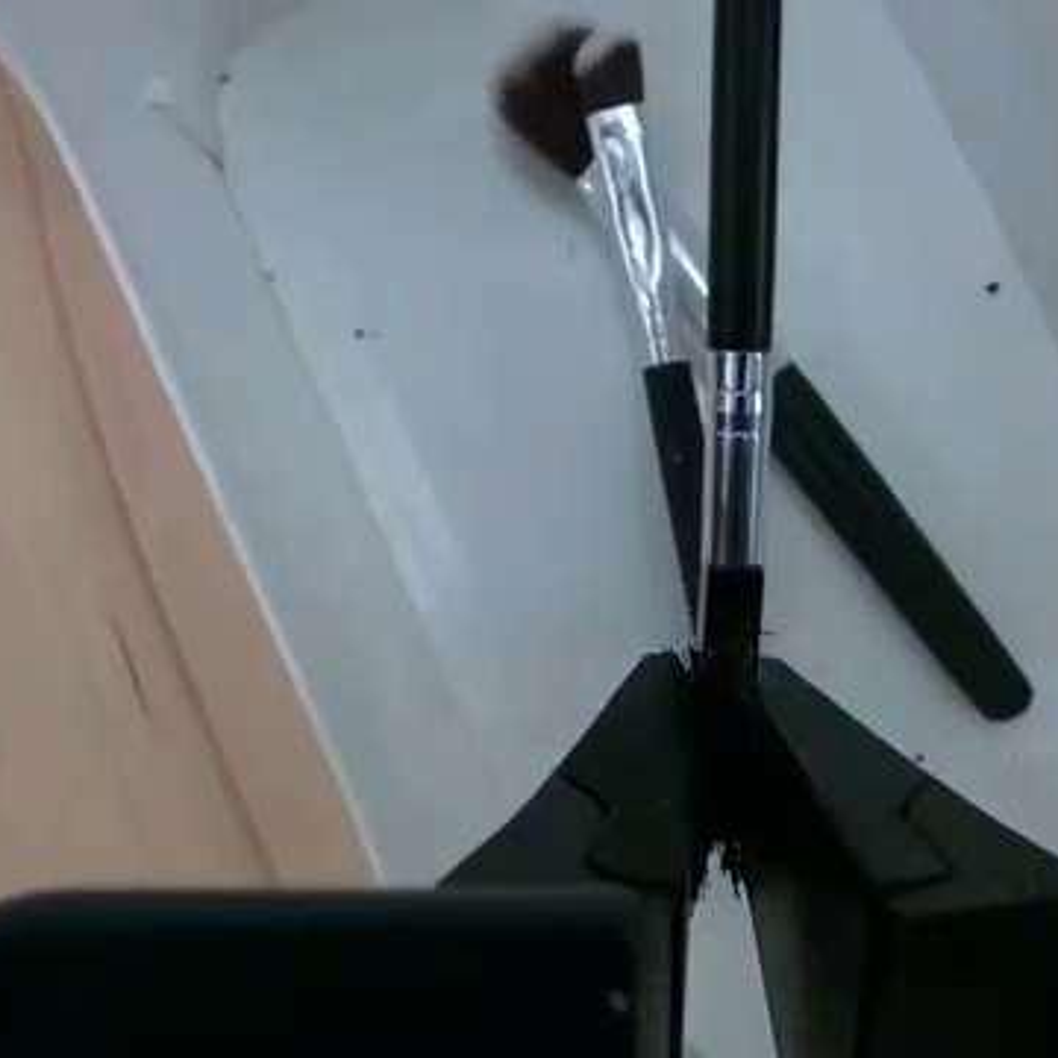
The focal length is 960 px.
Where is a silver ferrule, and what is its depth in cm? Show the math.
Pixel: (627, 195)
Edge pixels: (604, 109), (655, 363)
Apparent size = √((655 − 604)² + (363 − 109)²) = 259 px
Actual size ≈ 4.6 cm
Distance from the camera = focal length × actual size ÷ apparent size = 960 × 4.6 ÷ 259 = 17.1 cm
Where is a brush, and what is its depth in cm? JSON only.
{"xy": [568, 107], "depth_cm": 17.0}
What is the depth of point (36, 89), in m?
0.18
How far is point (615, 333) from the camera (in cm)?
17.2
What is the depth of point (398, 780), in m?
0.17
